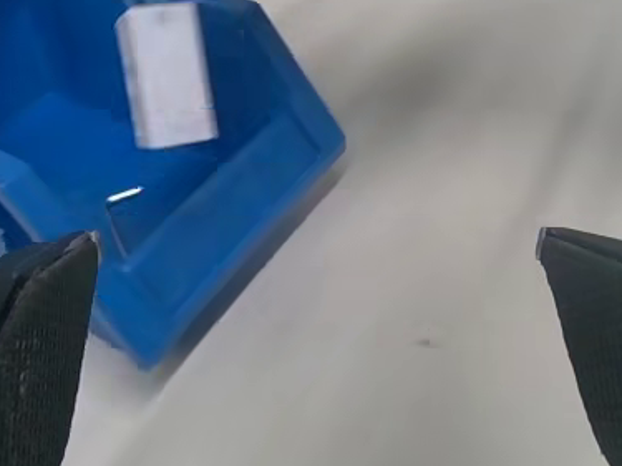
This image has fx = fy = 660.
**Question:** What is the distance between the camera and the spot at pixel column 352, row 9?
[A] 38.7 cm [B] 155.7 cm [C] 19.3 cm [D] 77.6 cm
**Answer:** A

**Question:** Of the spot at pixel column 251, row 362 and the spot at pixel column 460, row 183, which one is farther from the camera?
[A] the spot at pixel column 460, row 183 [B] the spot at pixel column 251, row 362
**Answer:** A

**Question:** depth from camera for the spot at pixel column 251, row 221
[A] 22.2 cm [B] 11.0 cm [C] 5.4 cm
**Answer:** A

